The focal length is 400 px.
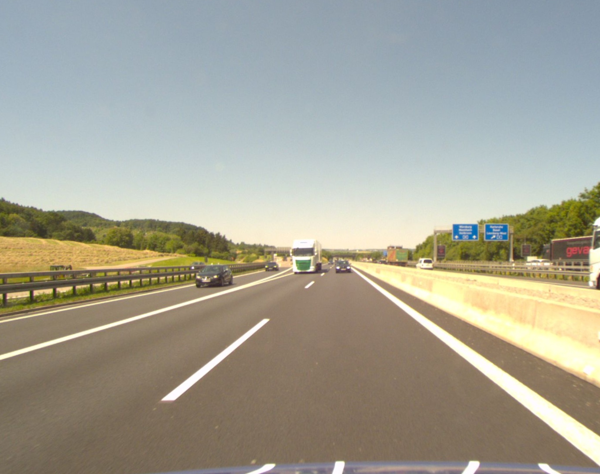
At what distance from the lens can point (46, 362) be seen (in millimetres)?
7348

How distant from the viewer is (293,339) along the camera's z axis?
8.30 m

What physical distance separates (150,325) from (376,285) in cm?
1444

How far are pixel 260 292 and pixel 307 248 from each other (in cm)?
2466

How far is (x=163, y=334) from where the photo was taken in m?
9.46

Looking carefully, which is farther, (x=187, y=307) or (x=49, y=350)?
(x=187, y=307)

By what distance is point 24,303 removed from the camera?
669 inches

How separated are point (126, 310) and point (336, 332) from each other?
31.1 feet

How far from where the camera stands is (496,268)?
149ft

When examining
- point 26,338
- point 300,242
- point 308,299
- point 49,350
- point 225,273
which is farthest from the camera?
point 300,242

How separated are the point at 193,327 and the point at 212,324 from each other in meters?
0.56

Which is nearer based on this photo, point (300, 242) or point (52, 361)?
point (52, 361)

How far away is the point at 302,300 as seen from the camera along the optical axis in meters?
16.2

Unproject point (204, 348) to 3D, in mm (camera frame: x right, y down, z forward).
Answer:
(-1826, 2182, 7870)

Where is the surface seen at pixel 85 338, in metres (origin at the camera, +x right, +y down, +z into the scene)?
(-4.88, 2.37, 9.58)

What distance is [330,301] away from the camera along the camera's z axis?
15.5 m

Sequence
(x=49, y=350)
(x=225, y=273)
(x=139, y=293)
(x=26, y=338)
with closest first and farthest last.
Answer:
1. (x=49, y=350)
2. (x=26, y=338)
3. (x=139, y=293)
4. (x=225, y=273)

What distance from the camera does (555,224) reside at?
72.9 m

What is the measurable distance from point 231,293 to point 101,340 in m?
11.6

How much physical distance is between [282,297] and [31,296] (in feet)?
39.5

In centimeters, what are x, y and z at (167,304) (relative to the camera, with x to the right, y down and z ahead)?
(-522, 277, 1642)

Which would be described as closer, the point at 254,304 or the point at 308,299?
the point at 254,304

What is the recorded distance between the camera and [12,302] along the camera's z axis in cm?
1675
